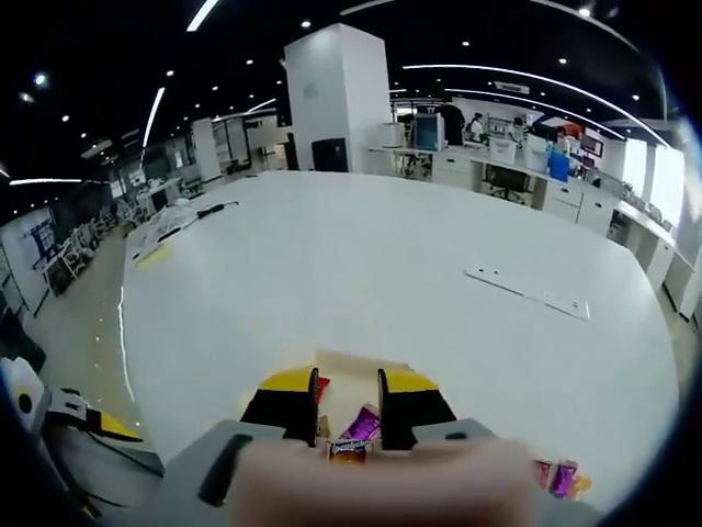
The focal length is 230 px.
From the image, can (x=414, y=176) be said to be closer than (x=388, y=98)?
No

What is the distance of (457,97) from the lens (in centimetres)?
483.1

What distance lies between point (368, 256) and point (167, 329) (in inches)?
17.30

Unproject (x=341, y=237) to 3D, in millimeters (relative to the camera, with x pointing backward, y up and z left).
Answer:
(-564, 71, 16)

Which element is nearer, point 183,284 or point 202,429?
point 202,429

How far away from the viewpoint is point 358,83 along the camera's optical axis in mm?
2234

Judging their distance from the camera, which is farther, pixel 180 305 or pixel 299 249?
pixel 299 249

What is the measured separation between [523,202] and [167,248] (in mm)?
3636

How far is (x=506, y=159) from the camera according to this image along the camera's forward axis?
1595 mm

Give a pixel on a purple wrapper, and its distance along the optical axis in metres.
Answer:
(360, 423), 0.195 metres

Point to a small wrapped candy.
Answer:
(349, 448)

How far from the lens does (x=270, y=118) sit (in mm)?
5559

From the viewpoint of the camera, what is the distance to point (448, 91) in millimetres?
4878

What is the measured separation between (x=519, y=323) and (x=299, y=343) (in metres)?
0.34

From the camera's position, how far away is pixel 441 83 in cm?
461.6

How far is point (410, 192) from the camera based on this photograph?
0.84 metres

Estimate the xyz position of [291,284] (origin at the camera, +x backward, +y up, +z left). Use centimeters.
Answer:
(-42.5, -3.4, 10.7)

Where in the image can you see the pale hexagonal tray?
(351, 368)

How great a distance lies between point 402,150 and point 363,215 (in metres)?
1.92

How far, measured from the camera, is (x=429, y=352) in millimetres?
276
